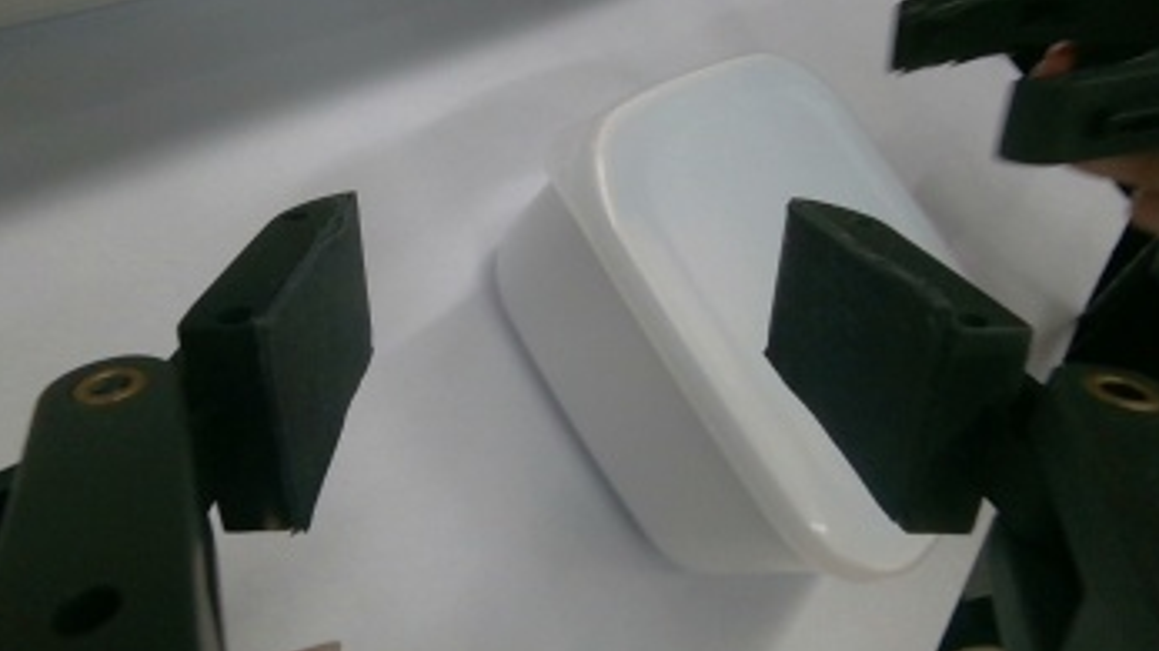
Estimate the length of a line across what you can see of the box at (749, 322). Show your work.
True span ≈ 11.9 cm
Edges: (609, 111), (918, 575)
Span in the image = √((918 − 609)² + (575 − 111)²) = 557 px
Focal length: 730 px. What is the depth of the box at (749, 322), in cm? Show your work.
Depth = focal length × true span ÷ span in the image = 730 × 11.9 ÷ 557 = 15.6 cm
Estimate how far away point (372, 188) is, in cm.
20.2
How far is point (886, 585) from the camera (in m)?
0.23
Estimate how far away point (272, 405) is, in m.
0.07
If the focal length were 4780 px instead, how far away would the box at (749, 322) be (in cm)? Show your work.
Depth = focal length × true span ÷ span in the image = 4780 × 11.9 ÷ 557 = 102.1 cm
